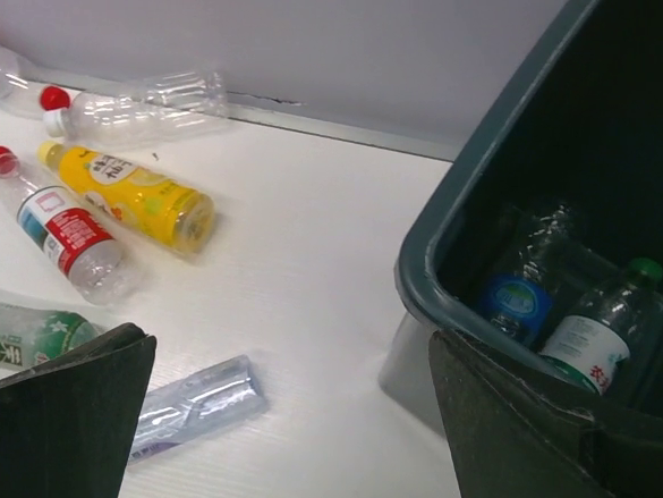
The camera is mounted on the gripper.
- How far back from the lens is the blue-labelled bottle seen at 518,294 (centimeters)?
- I'd say 45.3 centimeters.
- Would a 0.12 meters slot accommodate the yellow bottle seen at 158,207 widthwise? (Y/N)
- Y
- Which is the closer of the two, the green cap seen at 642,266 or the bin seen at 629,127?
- The nearer one is the bin.
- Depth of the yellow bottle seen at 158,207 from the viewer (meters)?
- About 0.485 meters from the camera.
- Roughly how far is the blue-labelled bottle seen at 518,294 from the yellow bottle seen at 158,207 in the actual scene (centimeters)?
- That's roughly 35.6 centimeters.
